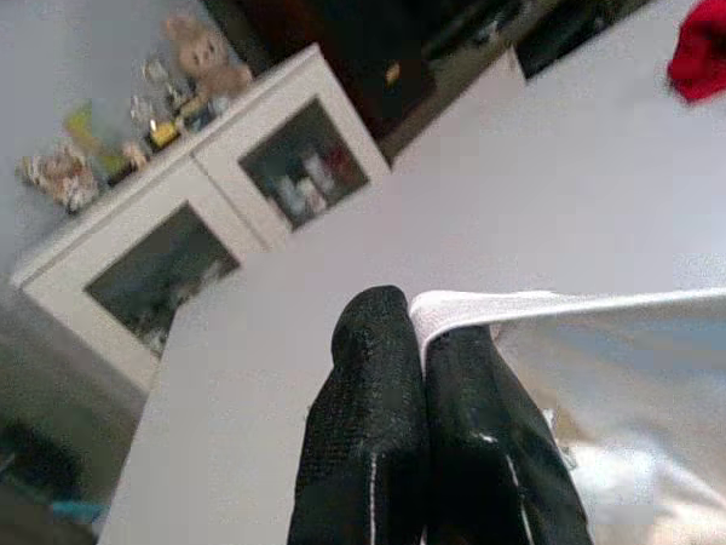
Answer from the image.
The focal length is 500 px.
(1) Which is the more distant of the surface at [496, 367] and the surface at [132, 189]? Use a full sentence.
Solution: Of the surface at [496, 367] and the surface at [132, 189], the one farther from the camera is the surface at [132, 189].
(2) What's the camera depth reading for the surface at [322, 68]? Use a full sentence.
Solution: The depth of the surface at [322, 68] is 113.6 cm.
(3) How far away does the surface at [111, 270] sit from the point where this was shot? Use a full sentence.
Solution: The surface at [111, 270] sits 95.1 cm from the camera.
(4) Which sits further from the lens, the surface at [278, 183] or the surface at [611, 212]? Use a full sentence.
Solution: Given the surface at [611, 212] and the surface at [278, 183], the farther one from the lens is the surface at [278, 183].
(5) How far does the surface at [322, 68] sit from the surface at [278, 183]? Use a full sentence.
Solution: The straight-line distance between the surface at [278, 183] and the surface at [322, 68] is 28.4 cm.
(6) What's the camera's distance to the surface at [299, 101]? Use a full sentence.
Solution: Looking through the camera, the surface at [299, 101] is about 110.9 cm away.
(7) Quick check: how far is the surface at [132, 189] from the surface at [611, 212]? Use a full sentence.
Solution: The real-world distance between the surface at [132, 189] and the surface at [611, 212] is approximately 84.2 cm.
